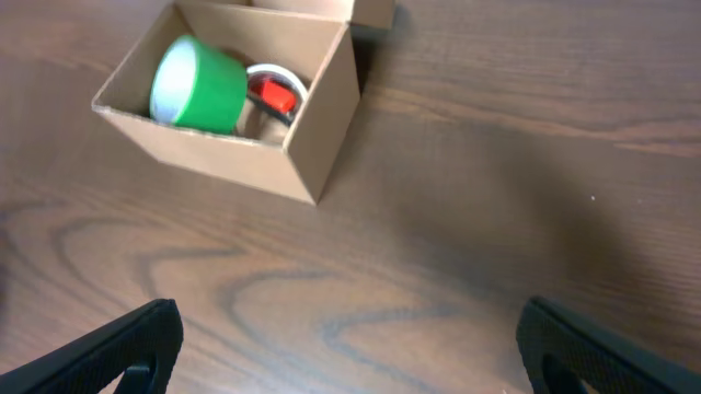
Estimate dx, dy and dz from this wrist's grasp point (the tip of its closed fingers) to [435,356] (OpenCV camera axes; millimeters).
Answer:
(67, 88, 175)

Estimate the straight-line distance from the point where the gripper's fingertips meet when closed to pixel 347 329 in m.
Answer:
0.21

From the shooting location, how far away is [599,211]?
0.984ft

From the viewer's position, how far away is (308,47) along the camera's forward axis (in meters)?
0.34

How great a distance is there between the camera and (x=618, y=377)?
0.201ft

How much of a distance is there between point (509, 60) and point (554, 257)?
8.64 inches

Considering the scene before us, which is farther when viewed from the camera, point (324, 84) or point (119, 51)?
point (119, 51)

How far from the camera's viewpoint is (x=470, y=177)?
1.084 feet

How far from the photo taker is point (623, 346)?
2.69 inches

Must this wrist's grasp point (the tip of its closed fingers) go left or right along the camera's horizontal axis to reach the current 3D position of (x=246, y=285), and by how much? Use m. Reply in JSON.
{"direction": "left", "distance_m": 0.089}

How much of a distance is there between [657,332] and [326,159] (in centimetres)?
29.0

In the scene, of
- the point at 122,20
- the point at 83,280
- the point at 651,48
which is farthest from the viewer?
the point at 122,20

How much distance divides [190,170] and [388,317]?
25.5cm

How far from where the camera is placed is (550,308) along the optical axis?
0.277 ft

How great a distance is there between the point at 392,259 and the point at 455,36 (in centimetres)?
27.5

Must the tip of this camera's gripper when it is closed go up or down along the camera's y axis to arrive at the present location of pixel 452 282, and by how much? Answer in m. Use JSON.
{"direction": "down", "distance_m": 0.037}

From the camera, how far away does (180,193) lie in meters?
0.37

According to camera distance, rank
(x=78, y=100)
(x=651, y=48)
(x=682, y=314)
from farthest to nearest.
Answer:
(x=78, y=100)
(x=651, y=48)
(x=682, y=314)

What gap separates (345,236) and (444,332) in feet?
0.37

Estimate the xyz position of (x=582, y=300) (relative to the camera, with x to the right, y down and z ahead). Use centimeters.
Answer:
(18.2, 8.1, 27.3)

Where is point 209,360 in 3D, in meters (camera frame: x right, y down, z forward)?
(-0.113, 0.137, 0.291)

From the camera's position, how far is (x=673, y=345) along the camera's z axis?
25.2 centimetres

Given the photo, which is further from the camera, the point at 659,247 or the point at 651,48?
the point at 651,48

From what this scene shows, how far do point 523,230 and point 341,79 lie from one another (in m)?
0.21

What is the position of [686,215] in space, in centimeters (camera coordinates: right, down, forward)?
(27.8, 1.6, 28.9)

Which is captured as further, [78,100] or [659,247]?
[78,100]

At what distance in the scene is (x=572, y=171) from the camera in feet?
1.05
